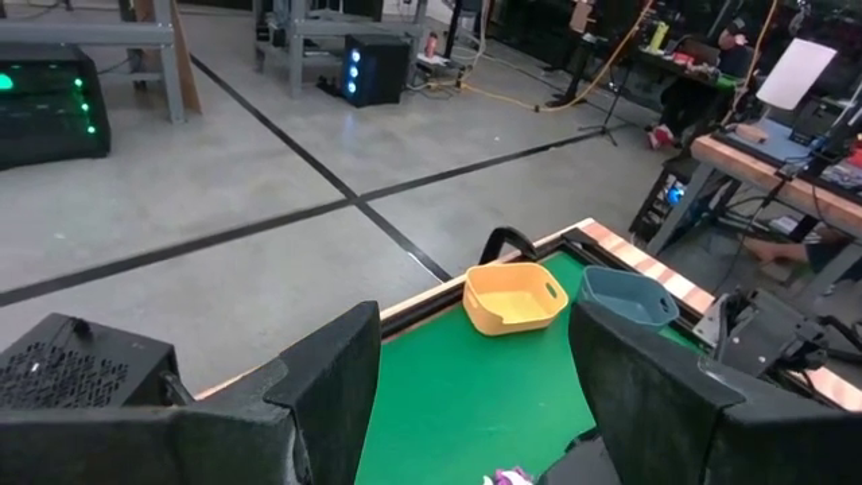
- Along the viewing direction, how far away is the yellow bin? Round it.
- ~75 cm
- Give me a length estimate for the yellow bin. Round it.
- ~17 cm
